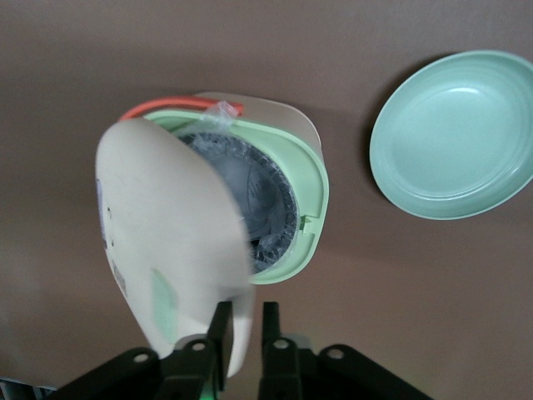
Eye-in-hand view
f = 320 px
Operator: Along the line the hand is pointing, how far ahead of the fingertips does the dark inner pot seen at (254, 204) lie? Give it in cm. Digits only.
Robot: 11.5
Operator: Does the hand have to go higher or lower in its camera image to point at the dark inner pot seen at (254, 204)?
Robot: up
